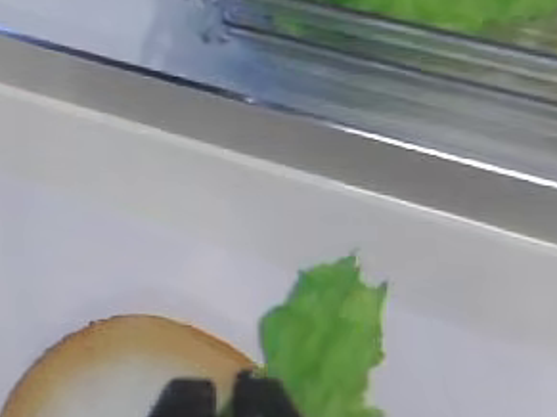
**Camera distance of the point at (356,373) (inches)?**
6.1 in

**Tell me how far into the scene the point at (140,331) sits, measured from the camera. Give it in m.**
0.277 m

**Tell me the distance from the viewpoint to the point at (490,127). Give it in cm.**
28.2 cm

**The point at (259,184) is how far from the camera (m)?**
0.309 m

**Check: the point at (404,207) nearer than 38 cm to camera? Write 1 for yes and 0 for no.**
1

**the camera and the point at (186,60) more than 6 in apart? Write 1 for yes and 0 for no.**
1

